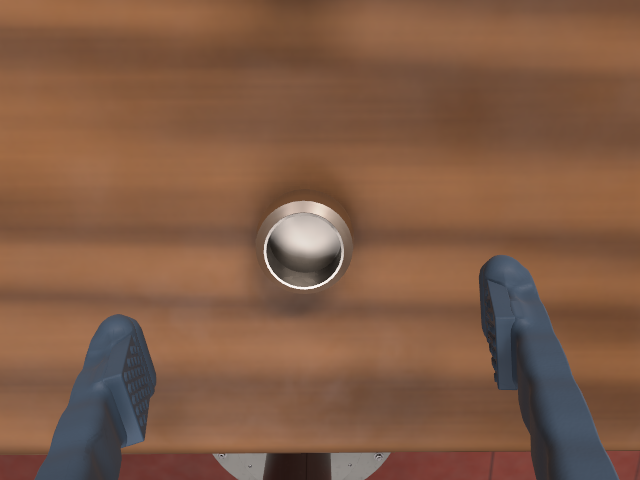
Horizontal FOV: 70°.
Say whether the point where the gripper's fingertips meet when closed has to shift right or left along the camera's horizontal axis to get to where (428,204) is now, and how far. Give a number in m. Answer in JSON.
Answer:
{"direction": "right", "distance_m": 0.056}

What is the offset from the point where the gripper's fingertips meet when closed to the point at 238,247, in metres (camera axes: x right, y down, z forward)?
(-0.038, -0.027, 0.056)

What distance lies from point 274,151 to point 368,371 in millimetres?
129

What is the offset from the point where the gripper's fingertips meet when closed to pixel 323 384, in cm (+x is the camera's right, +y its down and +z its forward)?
(0.5, 4.9, 7.8)

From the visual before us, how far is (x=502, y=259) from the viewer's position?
156 mm

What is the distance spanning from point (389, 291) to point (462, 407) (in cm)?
8.3

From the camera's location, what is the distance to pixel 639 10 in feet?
0.658

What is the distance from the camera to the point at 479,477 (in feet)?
4.308

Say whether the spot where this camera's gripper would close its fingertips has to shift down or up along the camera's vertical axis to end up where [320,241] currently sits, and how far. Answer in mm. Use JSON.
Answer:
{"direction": "up", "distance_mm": 30}

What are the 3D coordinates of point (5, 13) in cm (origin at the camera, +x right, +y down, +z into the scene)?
(-13.8, -10.0, 20.0)

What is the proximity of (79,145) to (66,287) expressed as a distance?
74mm

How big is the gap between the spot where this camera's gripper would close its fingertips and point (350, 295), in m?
0.066

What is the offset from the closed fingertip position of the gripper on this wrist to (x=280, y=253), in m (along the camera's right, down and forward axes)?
(-0.017, -0.024, 0.053)

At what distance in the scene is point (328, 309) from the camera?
9.44 inches

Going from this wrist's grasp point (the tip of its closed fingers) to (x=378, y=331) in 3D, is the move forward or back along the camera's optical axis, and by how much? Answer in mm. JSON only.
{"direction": "forward", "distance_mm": 69}

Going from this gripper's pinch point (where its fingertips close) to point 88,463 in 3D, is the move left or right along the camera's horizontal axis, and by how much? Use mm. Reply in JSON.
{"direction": "left", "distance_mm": 52}

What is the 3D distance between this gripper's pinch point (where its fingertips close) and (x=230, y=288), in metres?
0.076

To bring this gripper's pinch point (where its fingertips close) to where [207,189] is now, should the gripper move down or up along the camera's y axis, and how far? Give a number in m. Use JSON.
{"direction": "up", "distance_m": 0.056}

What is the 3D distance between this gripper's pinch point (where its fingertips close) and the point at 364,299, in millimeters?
69

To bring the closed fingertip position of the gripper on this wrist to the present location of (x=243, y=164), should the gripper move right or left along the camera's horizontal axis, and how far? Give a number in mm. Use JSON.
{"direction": "left", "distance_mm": 34}
